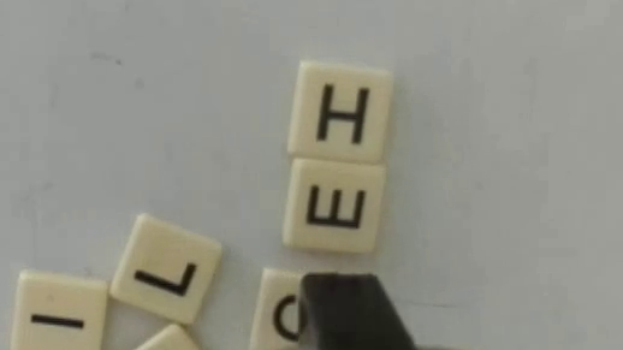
What is the depth value of point <564, 51>? Use cm. No need to be exact. 19 centimetres.
What's the straight distance from point <294, 87> over to point <561, 301>? Use cm. No need to be exact. 8 centimetres.
Between point <467, 249> and point <439, 160>, how far is it? Use cm. No need to be exact. 2 centimetres.
Report the depth value at point <396, 45>. Use cm. No need to be exact. 18 centimetres.
Estimate how far from the lens point <561, 301> is. Use cm. No need to be exact. 20 centimetres.
Is it more than 40 centimetres from the camera to point <467, 249>? No.
